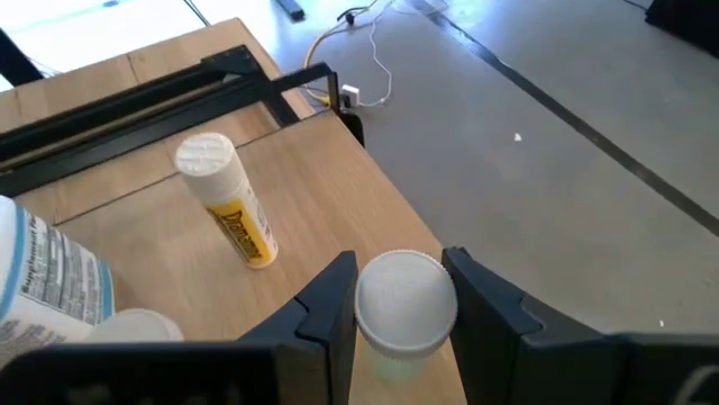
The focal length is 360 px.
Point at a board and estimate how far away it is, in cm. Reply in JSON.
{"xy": [326, 192], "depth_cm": 18.5}
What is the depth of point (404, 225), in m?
0.175
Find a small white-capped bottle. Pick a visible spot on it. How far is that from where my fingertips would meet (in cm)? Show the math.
Where the fingertips would meet: pixel (402, 265), depth ≈ 10.9 cm
Small white-capped bottle: pixel (406, 303), depth ≈ 8.9 cm
Forward = object depth - fingertip depth = 8.9 - 10.9 = -2.0 cm
Right of the fingertips ≈ -0.1 cm
Down from the fingertips ≈ 0.6 cm
Straight-line distance = √(forward² + right² + down²) = √((-2.0)² + (-0.1)² + 0.6²) = 2.1 cm
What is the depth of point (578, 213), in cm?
131.7
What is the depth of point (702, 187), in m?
1.379
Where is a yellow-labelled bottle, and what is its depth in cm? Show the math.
Position in the image: (225, 197)
Edge pixels: (208, 211), (253, 188)
Apparent span = √((253 - 208)² + (211 - 188)²) = 51 px
Real span ≈ 1.7 cm
Distance from the camera = focal length · real span / apparent span = 360 · 1.7 / 51 = 12.0 cm
